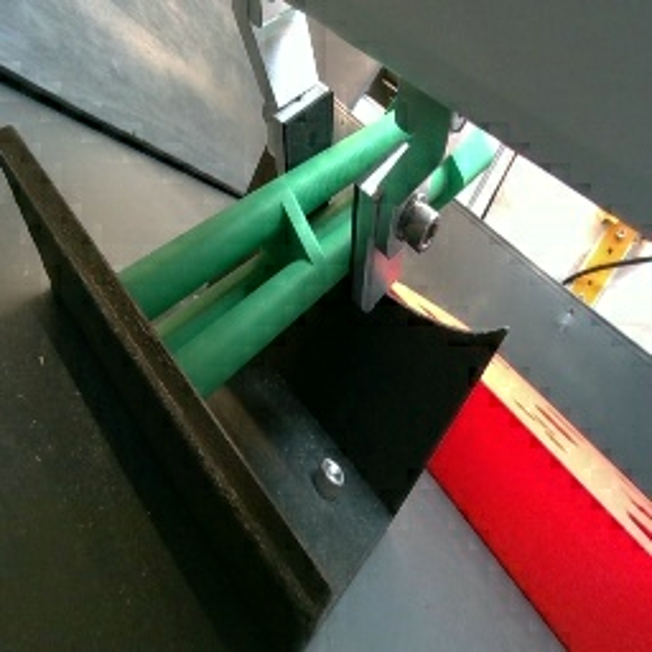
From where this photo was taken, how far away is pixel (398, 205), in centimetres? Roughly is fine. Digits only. 11
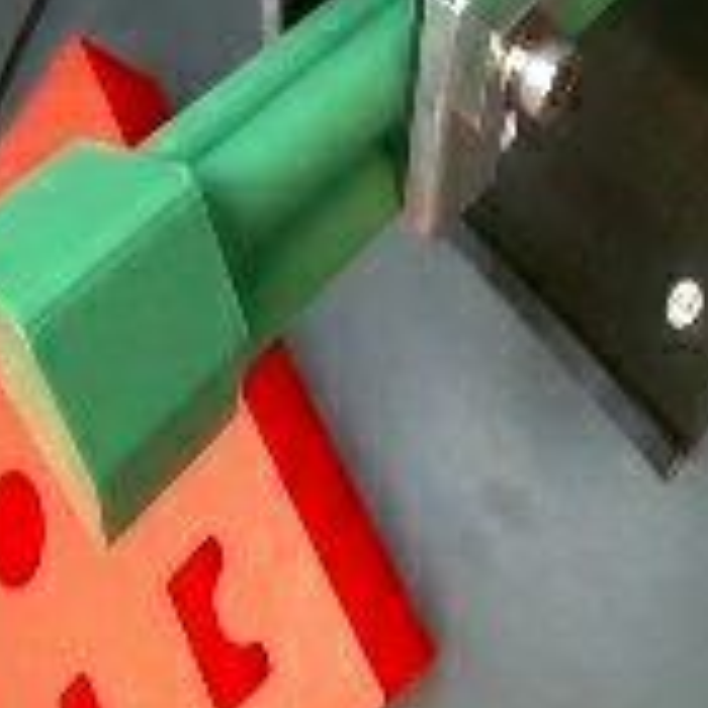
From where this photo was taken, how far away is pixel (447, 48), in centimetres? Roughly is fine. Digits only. 12
